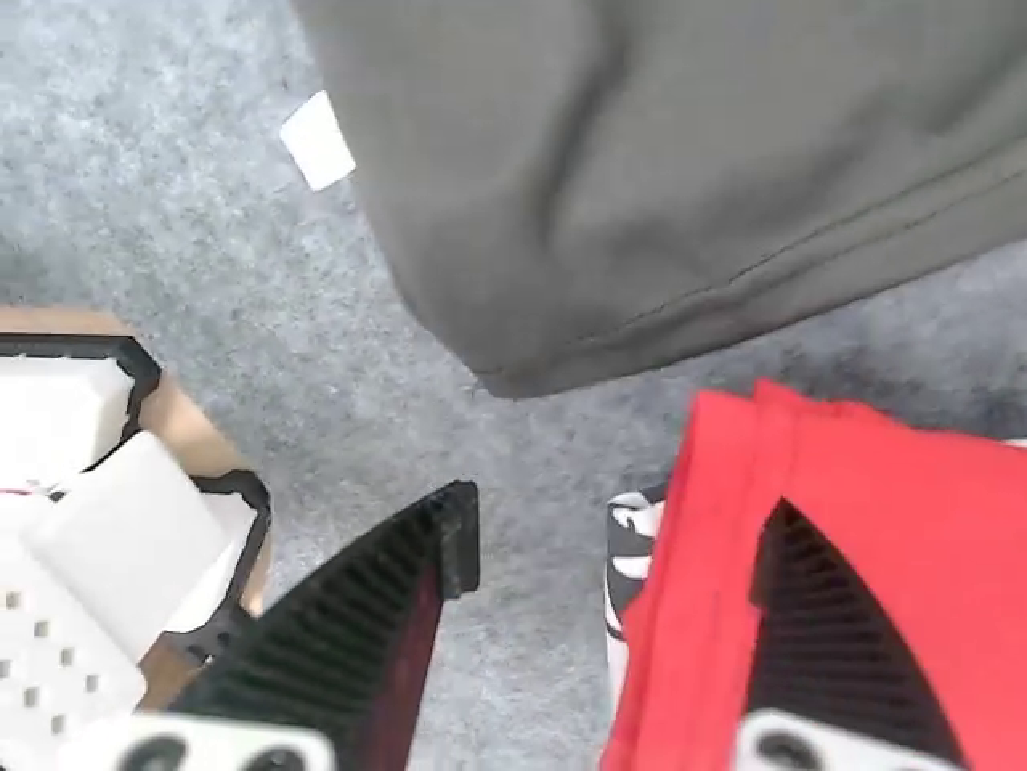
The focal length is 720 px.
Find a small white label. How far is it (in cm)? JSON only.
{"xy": [312, 135], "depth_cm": 17.3}
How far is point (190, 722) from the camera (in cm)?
7.3
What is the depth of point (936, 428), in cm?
18.4
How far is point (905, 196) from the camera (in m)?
0.158
